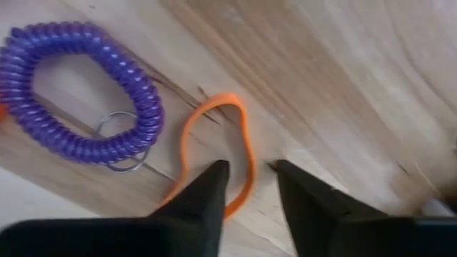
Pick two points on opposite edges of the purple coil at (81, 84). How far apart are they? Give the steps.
Physical size: about 4.5 cm
Edge pixels: (81, 23), (81, 162)
Size in pixels = 162 - 23 = 139 px
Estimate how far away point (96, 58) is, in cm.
6.7
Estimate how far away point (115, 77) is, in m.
0.070
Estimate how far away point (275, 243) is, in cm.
13.0
